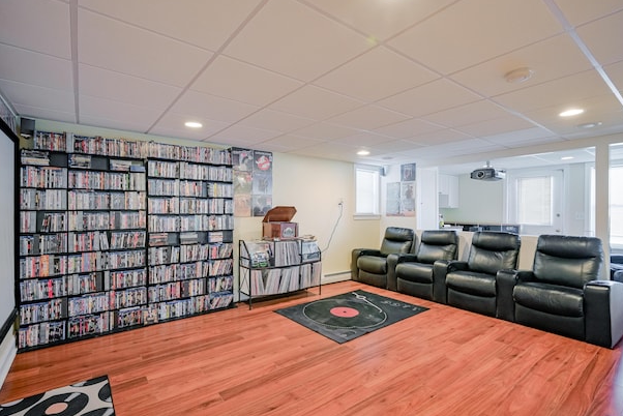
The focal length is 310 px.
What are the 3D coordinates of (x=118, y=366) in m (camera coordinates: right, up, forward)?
(-1.63, -1.34, 2.65)

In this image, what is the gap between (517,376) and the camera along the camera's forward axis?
2459 millimetres

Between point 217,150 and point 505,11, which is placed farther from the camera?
point 217,150

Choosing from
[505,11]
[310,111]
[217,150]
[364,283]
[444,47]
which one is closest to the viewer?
[505,11]

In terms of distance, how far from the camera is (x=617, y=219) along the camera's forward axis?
5720 millimetres

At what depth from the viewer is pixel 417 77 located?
2.16m

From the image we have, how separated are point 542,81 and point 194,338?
3765mm

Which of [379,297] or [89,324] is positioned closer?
[89,324]

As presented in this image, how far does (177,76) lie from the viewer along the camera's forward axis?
7.05 feet

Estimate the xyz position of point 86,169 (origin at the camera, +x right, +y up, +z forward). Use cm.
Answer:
(-237, 41, 332)

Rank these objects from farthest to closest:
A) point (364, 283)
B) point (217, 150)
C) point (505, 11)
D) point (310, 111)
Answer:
point (364, 283) > point (217, 150) > point (310, 111) > point (505, 11)

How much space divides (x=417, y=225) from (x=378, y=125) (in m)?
2.90

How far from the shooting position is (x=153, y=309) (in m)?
3.69

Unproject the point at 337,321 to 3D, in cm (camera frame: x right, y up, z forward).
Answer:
(31, -132, 365)

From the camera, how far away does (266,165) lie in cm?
472

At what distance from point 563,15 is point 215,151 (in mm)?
3649

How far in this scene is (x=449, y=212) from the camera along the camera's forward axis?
8.03 metres

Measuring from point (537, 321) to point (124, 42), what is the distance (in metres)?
4.42

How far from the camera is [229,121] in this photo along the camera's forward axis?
10.6ft

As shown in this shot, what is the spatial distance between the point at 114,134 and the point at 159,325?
88.8 inches

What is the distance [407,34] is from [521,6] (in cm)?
50

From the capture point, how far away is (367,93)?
2467 millimetres

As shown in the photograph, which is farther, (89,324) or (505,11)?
(89,324)
